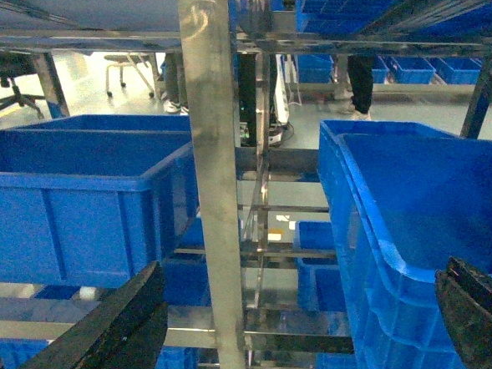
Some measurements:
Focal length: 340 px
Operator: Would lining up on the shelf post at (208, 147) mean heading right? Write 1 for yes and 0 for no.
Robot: 0
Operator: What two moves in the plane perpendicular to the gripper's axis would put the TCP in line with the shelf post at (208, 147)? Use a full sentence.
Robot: To center the shelf post at (208, 147) on the tool axis, the gripper moves 6.8 centimetres to the left and 5.4 centimetres down.
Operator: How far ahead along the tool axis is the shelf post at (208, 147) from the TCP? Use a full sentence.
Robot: Moving straight along its axis, the tool tip reaches the level of the shelf post at (208, 147) after 20.8 centimetres.
